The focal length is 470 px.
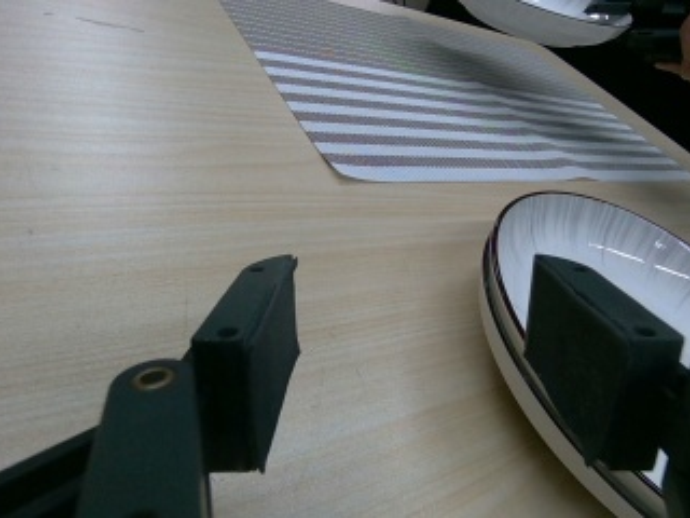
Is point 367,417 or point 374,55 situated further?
point 374,55

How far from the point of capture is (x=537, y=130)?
409mm

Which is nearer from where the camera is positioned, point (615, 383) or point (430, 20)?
point (615, 383)

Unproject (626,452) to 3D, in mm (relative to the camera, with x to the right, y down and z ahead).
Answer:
(46, 32, 73)

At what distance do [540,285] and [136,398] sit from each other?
79 millimetres

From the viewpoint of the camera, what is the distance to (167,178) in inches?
8.11

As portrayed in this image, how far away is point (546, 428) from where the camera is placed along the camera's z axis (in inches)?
5.67

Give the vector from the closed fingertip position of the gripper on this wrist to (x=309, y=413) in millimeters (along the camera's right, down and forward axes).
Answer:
(-29, 42, 37)

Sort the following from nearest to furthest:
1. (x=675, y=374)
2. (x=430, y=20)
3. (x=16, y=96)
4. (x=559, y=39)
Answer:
(x=675, y=374), (x=16, y=96), (x=559, y=39), (x=430, y=20)

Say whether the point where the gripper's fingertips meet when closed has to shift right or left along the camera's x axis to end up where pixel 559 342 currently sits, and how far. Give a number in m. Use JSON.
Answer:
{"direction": "right", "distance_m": 0.024}

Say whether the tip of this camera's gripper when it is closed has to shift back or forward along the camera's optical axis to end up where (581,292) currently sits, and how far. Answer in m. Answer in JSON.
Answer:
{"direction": "back", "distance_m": 0.028}

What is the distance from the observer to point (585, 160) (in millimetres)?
396

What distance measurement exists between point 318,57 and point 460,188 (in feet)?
0.533

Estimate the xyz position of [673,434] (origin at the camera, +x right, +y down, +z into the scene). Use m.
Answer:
(0.050, 0.027, 0.067)

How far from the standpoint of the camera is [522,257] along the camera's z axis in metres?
0.216

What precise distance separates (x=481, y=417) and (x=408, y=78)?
1.014 ft

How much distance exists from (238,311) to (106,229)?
0.120 meters

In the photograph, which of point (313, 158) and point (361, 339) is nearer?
point (361, 339)

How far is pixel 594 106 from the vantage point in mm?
541

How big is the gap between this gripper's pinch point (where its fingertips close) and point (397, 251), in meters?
0.112

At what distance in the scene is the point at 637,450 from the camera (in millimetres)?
73

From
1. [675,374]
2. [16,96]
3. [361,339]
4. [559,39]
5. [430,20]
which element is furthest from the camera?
[430,20]

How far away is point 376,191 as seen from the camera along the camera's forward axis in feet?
0.831

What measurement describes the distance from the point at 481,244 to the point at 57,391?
0.655ft

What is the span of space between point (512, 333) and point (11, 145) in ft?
0.661

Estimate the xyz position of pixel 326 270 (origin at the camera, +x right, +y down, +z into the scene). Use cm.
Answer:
(-0.7, 0.5, 19.7)

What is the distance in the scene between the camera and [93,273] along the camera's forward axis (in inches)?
6.32
